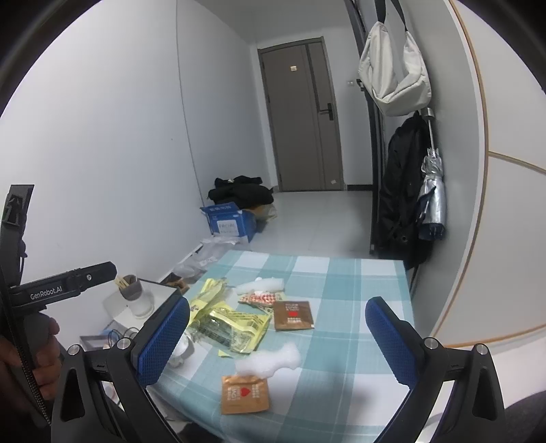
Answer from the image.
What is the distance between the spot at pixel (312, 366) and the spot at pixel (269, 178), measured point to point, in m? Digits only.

2.61

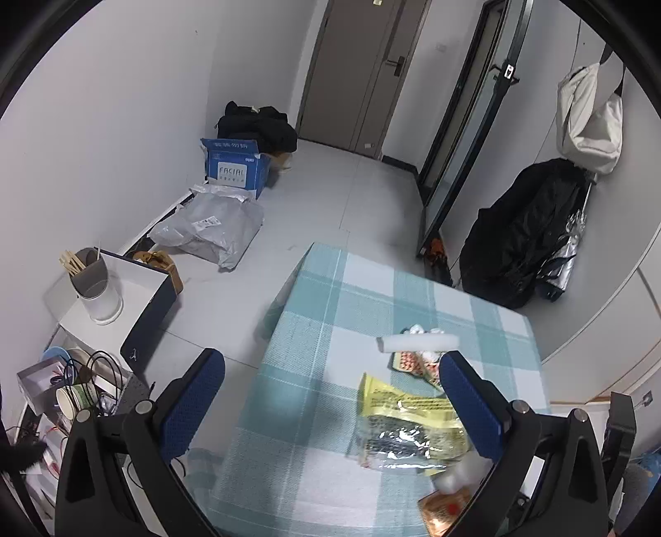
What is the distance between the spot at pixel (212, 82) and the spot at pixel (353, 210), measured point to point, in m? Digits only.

1.02

